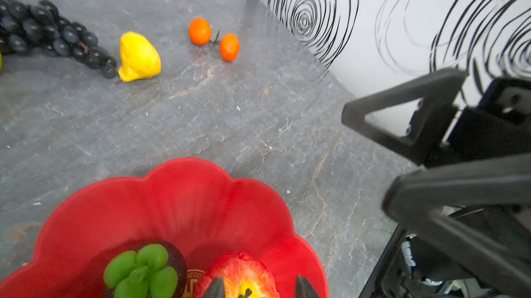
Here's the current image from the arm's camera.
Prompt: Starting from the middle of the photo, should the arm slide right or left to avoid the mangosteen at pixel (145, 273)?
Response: right

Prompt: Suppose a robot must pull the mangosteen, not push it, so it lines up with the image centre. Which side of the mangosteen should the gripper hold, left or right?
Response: right

